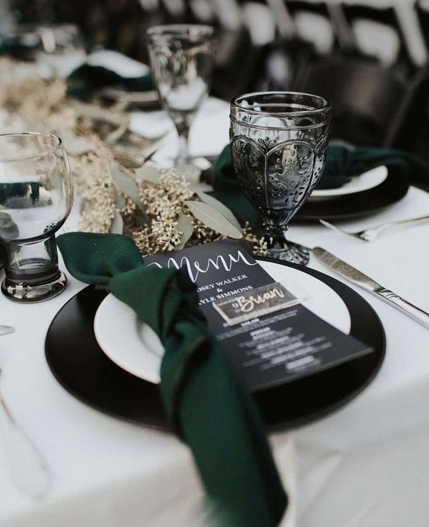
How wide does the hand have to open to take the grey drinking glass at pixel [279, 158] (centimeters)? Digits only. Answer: 9.9
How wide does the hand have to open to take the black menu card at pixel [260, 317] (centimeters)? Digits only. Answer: 8.7
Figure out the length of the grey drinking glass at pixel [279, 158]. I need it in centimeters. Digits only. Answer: 18.0
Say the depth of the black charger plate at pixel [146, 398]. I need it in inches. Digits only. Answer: 30.0
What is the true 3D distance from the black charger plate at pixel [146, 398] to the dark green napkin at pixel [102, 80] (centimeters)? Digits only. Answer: 115.8
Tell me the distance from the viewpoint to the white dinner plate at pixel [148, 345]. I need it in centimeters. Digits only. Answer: 81.6
